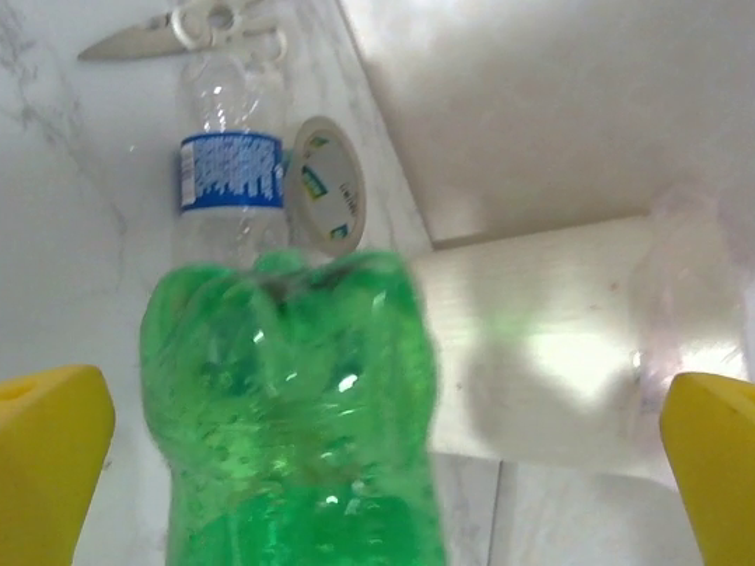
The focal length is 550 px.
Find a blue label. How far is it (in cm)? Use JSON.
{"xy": [231, 167], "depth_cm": 29.3}
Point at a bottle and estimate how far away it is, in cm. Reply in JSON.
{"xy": [231, 222], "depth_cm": 29.3}
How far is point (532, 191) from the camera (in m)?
0.62
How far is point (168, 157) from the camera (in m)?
0.32
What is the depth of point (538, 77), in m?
0.54
